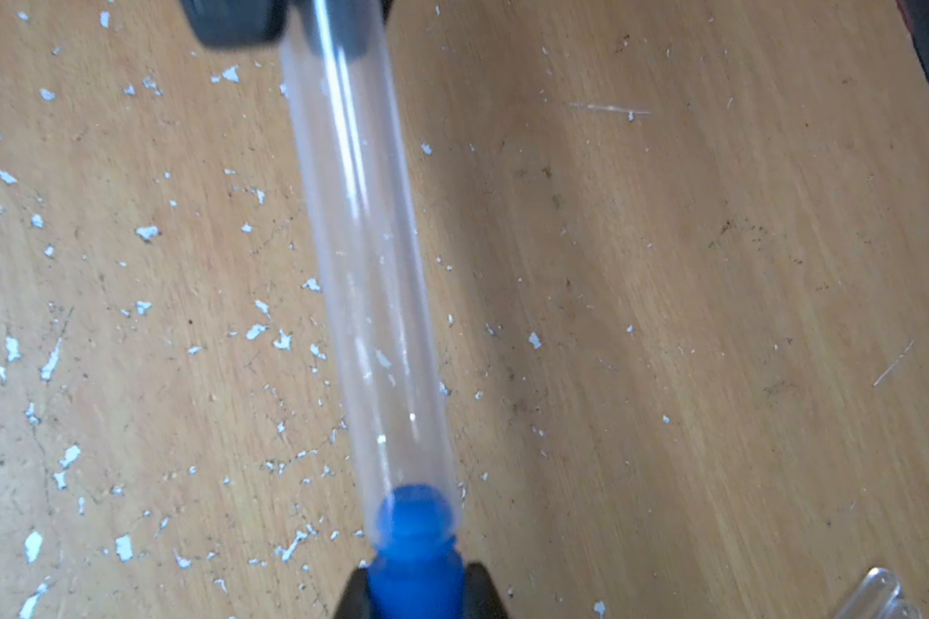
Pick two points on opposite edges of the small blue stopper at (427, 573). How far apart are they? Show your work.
True span ≈ 1.5 cm
Opposite edges: (368, 573), (464, 573)
Span in the image = 464 - 368 = 96 px
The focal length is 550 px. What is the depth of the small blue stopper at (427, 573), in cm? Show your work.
Distance = focal length · true span / span in the image = 550 · 1.5 / 96 = 8.6 cm
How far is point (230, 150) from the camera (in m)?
0.240
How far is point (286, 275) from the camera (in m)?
0.237
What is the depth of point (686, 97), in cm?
33.1
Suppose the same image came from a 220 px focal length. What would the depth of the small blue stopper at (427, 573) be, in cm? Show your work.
Distance = focal length · true span / span in the image = 220 · 1.5 / 96 = 3.4 cm
